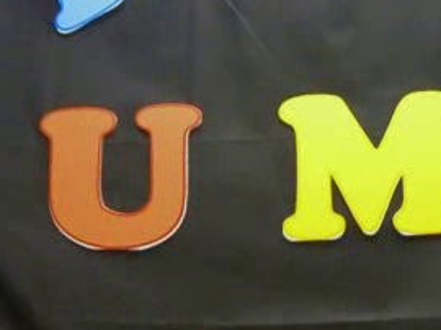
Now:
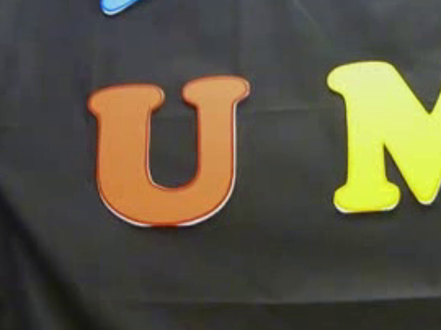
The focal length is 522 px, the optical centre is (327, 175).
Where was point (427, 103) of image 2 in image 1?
[374, 137]
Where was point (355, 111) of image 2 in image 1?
[304, 143]
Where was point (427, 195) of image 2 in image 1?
[371, 225]
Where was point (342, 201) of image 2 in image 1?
[289, 230]
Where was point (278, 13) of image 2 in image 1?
[232, 41]
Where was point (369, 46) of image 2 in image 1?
[321, 78]
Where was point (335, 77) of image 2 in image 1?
[286, 108]
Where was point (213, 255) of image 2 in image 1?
[163, 279]
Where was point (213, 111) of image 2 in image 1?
[165, 138]
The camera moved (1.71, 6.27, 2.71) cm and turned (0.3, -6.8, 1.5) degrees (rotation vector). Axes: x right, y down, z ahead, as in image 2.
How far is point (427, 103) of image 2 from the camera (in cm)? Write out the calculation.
In image 1: (374, 137)
Lens distortion: too large to triangulate
Depth ≈ 87.3 cm
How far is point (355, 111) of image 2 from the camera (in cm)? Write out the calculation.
In image 1: (304, 143)
Lens distortion: too large to triangulate
Depth ≈ 87.2 cm
